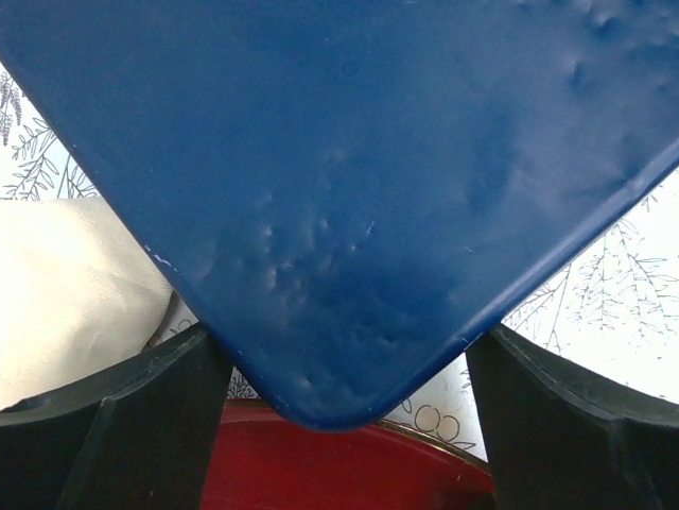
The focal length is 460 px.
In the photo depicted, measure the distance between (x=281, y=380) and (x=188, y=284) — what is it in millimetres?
34

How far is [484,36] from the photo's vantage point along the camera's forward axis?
0.113 meters

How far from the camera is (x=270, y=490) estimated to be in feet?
0.529

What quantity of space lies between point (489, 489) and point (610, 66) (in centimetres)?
13.2

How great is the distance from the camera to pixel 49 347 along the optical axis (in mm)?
144

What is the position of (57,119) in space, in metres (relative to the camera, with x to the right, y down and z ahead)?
(-0.077, -0.037, 0.127)

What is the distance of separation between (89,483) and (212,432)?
58mm

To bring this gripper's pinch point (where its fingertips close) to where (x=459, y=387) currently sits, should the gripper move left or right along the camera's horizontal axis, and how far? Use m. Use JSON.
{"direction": "right", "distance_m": 0.039}

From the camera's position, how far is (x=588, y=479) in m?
0.069

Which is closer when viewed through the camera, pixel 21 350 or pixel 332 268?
pixel 332 268

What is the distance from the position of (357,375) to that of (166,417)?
0.139ft

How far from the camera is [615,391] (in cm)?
8.0

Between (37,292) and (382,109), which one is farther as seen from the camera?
(37,292)

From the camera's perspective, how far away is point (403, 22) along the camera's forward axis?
0.383ft

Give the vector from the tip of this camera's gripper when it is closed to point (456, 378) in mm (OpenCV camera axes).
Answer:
(38, 24, 13)

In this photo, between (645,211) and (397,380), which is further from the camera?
(645,211)

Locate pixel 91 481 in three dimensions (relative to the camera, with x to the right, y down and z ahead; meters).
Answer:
(-0.037, 0.034, 0.068)

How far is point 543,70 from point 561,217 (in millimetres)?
37

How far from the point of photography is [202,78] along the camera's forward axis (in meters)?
0.123

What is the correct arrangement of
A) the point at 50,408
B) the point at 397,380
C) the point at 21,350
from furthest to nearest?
1. the point at 21,350
2. the point at 397,380
3. the point at 50,408

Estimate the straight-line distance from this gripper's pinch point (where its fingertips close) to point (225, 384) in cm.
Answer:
4.4

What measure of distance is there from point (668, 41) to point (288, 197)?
10.0cm

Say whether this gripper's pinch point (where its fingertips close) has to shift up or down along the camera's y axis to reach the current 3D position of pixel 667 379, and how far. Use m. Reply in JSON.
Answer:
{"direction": "down", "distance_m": 0.023}

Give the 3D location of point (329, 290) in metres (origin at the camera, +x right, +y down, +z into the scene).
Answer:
(-0.002, 0.009, 0.112)

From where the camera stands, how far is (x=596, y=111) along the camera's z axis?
0.351 feet

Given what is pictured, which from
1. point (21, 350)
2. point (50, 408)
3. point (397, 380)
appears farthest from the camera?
point (21, 350)

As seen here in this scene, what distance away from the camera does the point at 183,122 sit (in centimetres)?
12.2
